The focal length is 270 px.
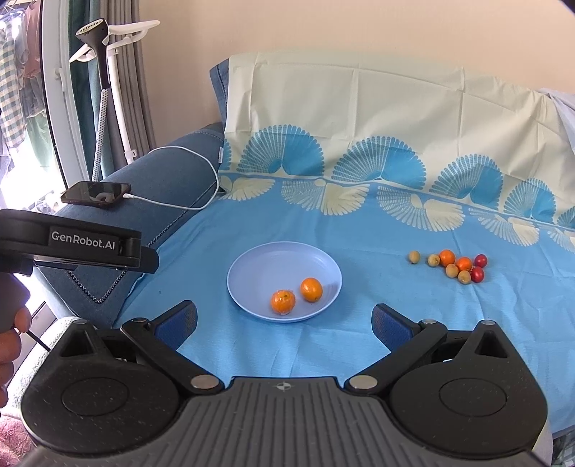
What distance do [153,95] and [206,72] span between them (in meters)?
0.29

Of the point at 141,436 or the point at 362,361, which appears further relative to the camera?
the point at 362,361

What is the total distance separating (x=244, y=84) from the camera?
2.266 feet

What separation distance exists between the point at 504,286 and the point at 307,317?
0.42m

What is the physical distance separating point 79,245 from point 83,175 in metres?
1.20

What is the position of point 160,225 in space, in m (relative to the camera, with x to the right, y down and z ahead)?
(-0.266, -0.034, 0.535)

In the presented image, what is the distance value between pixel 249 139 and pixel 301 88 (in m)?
0.21

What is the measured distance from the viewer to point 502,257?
0.48 m

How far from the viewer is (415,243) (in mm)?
547

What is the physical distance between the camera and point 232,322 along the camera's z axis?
0.39 meters

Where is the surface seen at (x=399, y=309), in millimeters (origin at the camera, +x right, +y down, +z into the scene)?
(187, 111, 405)

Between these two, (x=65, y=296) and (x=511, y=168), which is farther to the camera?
(x=511, y=168)

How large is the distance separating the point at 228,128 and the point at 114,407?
811mm

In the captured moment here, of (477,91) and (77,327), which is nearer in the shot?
(77,327)

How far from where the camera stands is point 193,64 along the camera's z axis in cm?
82.7

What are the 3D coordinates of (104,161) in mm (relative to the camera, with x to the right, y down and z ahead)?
(-665, -294, 801)

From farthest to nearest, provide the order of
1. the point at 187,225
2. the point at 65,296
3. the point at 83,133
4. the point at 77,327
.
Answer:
the point at 83,133 → the point at 187,225 → the point at 65,296 → the point at 77,327

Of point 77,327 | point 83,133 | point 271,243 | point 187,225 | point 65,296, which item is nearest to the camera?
point 77,327

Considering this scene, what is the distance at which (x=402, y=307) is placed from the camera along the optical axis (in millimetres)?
406

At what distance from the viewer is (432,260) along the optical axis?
0.48m

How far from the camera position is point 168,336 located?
97mm

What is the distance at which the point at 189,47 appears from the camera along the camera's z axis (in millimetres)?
782

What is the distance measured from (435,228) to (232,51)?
865mm
